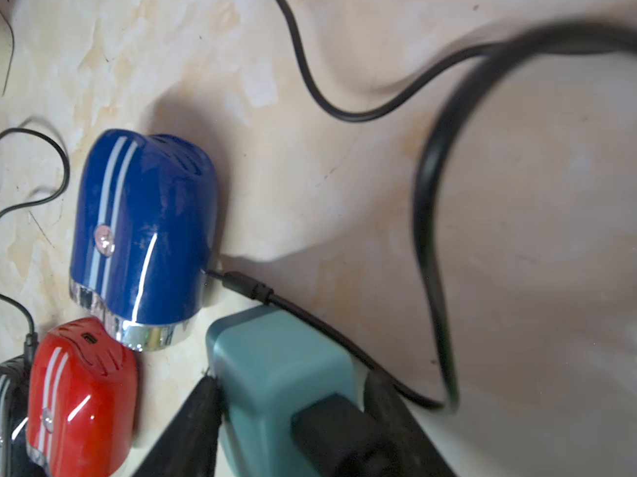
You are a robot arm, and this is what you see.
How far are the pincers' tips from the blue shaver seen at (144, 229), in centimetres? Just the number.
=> 7
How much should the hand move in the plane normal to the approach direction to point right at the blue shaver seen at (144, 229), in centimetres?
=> 5 to the left; 3 up
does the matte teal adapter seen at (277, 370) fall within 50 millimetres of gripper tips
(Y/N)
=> Y
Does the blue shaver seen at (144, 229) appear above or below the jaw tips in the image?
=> above
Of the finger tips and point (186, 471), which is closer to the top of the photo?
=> the finger tips
